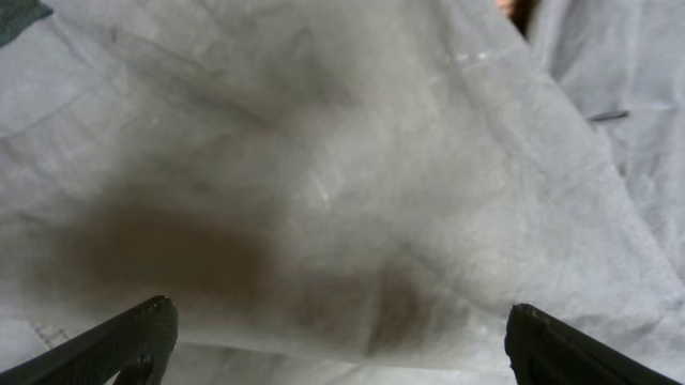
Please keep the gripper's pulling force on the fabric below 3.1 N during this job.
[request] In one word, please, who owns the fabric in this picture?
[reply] Unknown
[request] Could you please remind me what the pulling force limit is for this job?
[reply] 3.1 N
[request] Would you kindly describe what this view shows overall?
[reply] Soft, wrinkled grey fabric fills most of the view, with shadows falling across it. Dark gripper fingers reach in from the bottom corners, and a small dark green patch shows at the top left.
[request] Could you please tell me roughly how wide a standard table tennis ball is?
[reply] About 40 mm
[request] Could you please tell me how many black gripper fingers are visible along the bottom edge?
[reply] Two fingers
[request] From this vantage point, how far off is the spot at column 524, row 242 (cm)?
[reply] Around 18.2 cm.
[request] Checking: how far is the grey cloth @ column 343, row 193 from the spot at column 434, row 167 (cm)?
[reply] Around 4.6 cm.
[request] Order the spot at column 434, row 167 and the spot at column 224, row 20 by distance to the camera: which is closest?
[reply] The spot at column 224, row 20.
